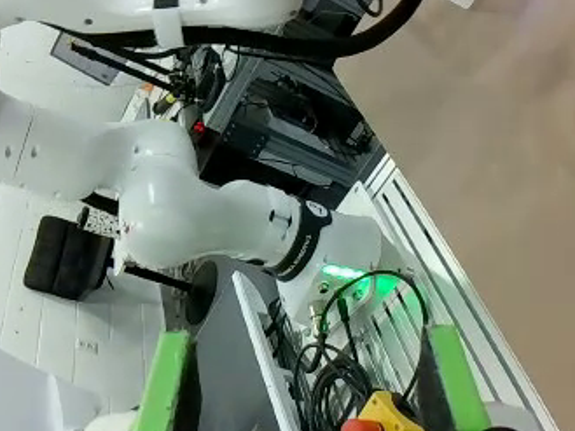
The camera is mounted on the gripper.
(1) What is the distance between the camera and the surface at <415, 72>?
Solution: I'd estimate 78.0 centimeters.
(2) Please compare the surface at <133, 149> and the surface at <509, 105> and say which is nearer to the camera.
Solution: I'd say the surface at <509, 105>.
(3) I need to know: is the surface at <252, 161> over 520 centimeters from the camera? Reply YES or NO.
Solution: NO
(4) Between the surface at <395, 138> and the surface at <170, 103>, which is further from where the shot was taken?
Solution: The more distant is the surface at <170, 103>.
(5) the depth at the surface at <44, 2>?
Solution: It's 55.1 centimeters away.
